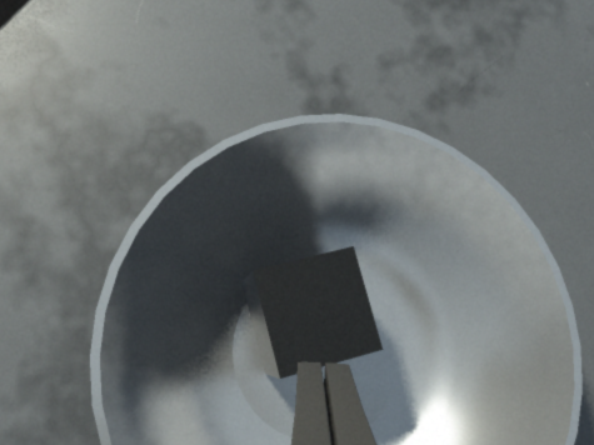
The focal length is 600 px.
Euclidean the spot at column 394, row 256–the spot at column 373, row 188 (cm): 3
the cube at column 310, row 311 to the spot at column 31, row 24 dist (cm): 17
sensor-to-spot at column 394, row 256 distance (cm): 26
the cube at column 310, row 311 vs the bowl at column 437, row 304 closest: cube
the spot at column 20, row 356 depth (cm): 23
